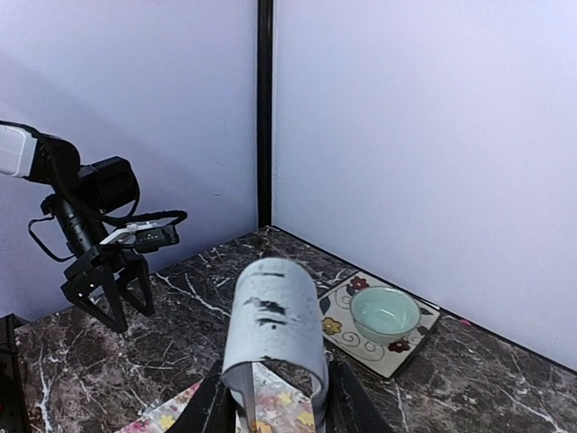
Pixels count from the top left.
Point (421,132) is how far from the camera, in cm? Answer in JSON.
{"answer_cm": 52.0}
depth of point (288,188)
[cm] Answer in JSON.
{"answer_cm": 82.6}
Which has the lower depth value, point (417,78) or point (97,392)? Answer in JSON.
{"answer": "point (97,392)"}
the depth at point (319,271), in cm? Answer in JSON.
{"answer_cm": 68.1}
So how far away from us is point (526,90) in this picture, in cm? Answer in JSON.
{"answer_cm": 35.4}
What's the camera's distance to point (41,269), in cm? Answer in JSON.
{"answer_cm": 50.6}
